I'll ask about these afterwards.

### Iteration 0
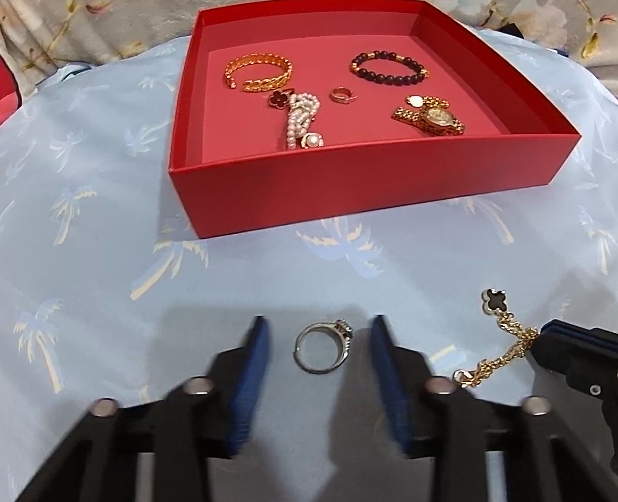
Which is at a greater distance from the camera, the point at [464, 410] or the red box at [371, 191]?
red box at [371, 191]
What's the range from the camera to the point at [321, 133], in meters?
0.208
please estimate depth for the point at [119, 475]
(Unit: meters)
0.051

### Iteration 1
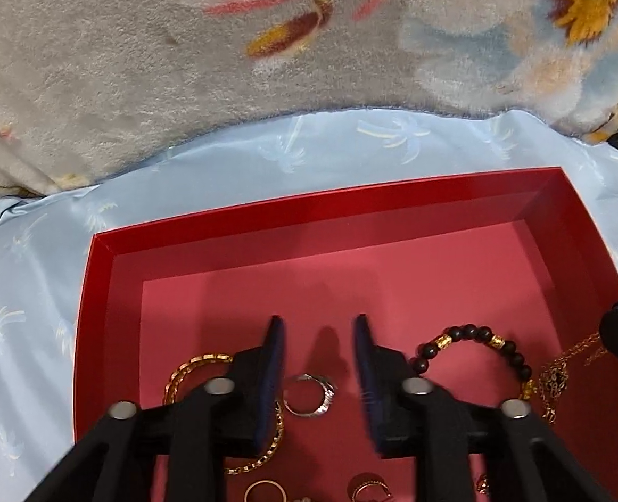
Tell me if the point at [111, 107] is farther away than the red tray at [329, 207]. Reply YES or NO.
YES
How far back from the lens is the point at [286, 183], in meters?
0.211
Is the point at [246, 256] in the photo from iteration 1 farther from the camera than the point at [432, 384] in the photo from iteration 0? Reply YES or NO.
YES
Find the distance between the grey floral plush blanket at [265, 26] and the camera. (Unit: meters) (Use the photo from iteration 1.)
0.155
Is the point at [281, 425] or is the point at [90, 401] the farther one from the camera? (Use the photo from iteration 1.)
point at [281, 425]
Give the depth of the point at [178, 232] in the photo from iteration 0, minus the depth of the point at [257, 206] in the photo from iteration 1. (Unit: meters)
0.029
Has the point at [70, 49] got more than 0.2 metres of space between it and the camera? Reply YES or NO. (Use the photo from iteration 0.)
YES
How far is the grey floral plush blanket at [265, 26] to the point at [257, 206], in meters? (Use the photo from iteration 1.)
0.111
